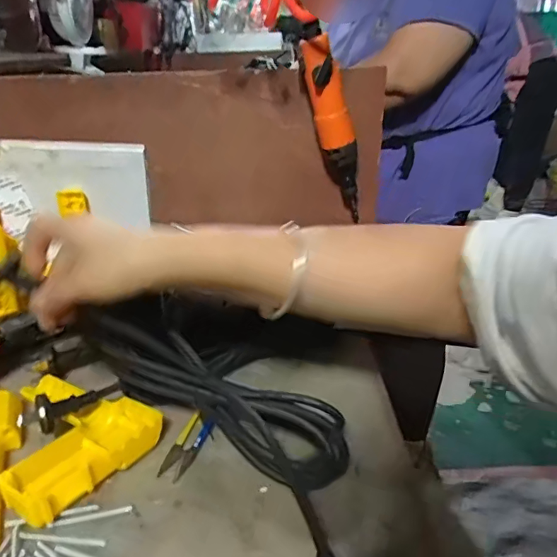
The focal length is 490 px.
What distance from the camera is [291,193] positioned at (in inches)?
24.17

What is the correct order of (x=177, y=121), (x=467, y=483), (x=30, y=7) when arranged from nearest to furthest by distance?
1. (x=177, y=121)
2. (x=30, y=7)
3. (x=467, y=483)

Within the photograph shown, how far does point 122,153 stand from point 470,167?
2.922 ft

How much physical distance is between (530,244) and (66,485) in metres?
0.37

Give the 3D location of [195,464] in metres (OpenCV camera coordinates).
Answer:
(-0.068, 0.151, 0.400)

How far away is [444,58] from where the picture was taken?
1060 mm

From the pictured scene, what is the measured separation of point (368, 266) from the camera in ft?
1.18

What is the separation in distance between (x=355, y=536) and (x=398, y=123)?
952 mm

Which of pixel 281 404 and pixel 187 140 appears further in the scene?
pixel 187 140

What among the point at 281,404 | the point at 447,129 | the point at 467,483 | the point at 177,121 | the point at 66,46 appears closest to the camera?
the point at 281,404

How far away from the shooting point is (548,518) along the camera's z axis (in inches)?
50.13

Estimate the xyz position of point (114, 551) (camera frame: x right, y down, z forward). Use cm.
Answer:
(-11.1, 18.5, 33.4)

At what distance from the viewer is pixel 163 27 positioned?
4.946ft

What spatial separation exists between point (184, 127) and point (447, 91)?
70.2 cm

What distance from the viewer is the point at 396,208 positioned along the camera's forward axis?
119.2cm

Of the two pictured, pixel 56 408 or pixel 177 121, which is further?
pixel 177 121

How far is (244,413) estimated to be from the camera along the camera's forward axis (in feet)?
1.28

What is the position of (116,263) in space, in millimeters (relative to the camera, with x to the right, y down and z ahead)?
(-118, -11, 357)

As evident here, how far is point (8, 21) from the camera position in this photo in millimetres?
824

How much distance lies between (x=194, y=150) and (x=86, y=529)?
16.36 inches

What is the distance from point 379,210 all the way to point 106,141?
2.467 feet

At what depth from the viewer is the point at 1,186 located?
58.9 cm

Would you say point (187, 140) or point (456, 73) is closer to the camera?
point (187, 140)
